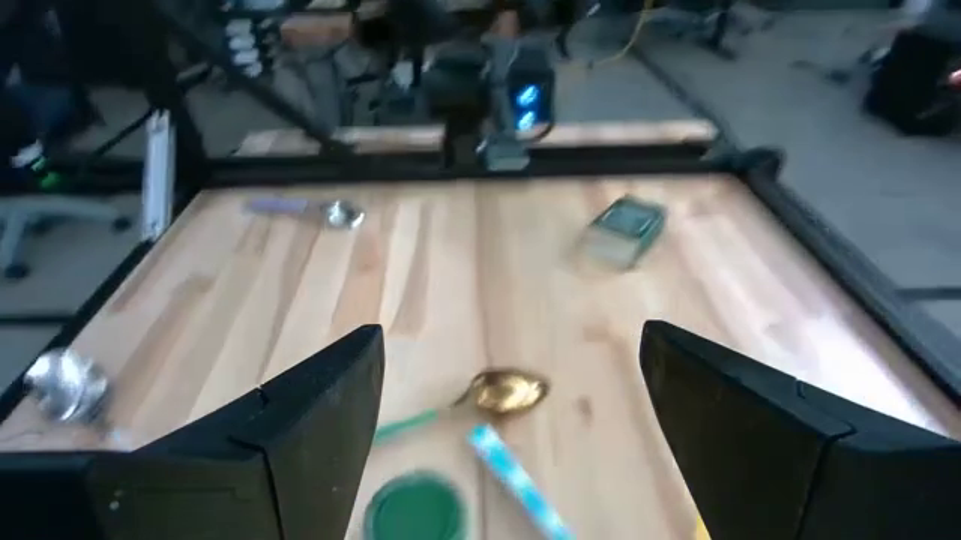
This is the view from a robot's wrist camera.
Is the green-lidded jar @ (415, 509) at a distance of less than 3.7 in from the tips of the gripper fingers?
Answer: no
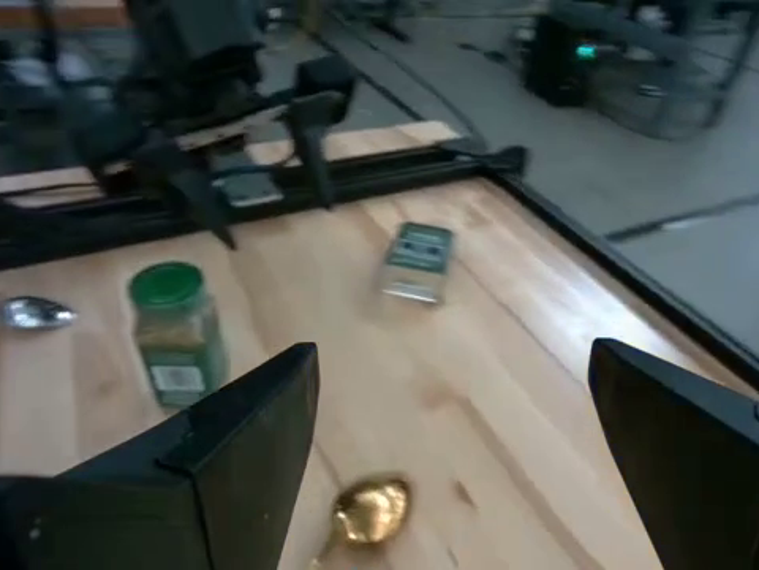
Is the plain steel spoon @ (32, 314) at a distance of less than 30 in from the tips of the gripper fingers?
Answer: yes
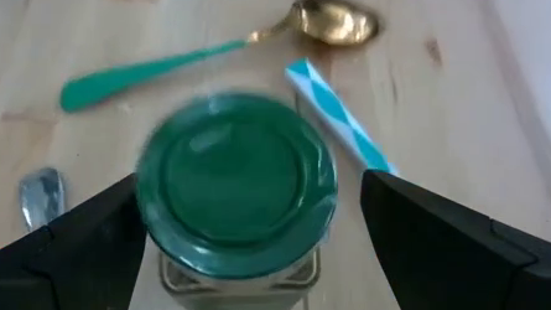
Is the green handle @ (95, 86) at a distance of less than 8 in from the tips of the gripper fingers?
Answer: yes
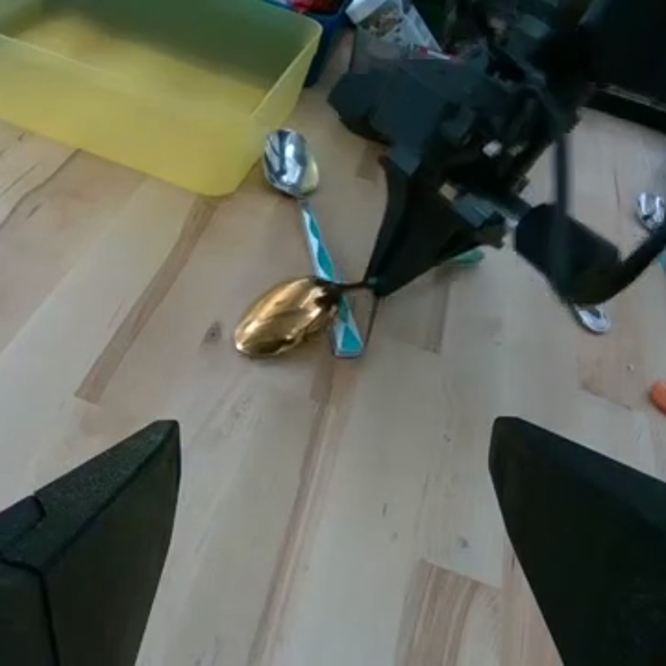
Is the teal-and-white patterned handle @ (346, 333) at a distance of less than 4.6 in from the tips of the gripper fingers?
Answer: no
